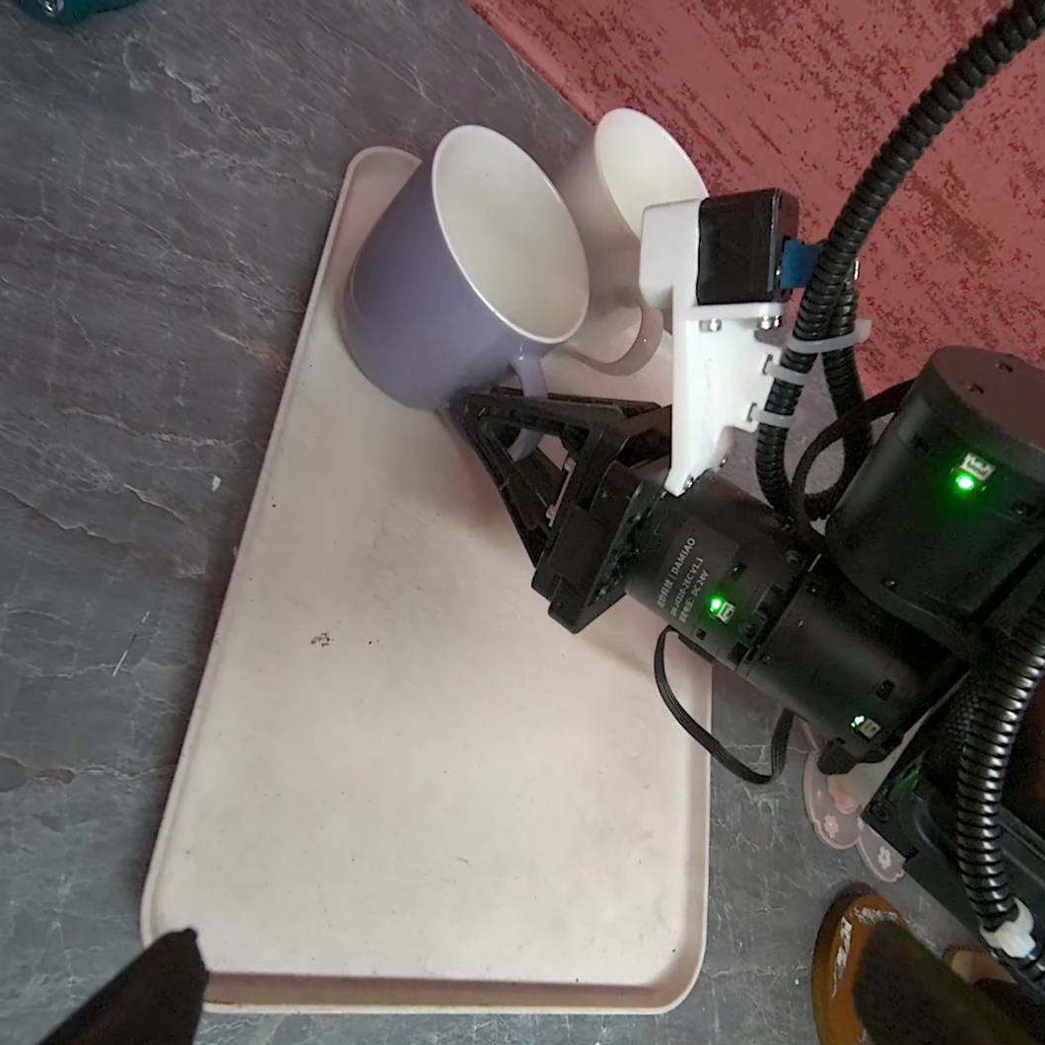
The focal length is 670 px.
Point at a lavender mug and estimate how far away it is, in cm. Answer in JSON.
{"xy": [420, 294], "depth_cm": 27.7}
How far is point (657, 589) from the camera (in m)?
0.250
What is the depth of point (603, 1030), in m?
0.321
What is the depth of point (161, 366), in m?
0.277
